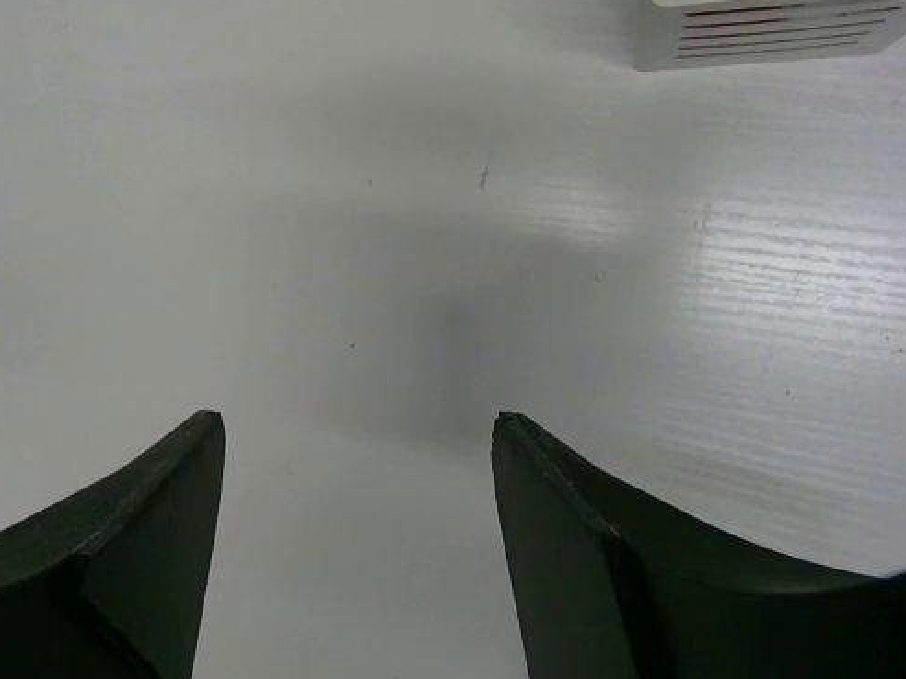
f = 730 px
Q1. Should the TCP slide left or right to align with the white square slatted basket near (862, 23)?
A1. right

